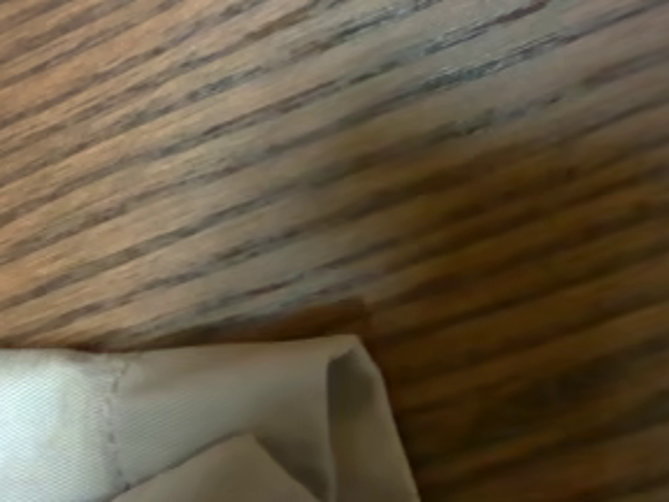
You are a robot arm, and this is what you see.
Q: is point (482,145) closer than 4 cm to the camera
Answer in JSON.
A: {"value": false}
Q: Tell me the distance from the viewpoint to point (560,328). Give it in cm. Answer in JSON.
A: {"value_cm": 9.2}
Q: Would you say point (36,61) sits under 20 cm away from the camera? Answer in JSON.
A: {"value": true}
